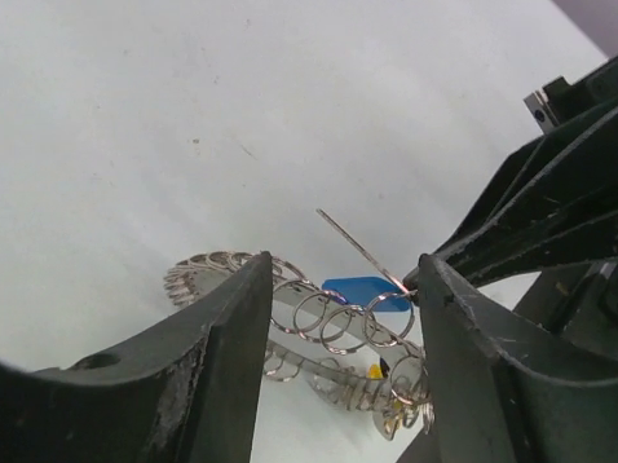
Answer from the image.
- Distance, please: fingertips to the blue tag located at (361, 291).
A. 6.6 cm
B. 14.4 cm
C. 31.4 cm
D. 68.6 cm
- A
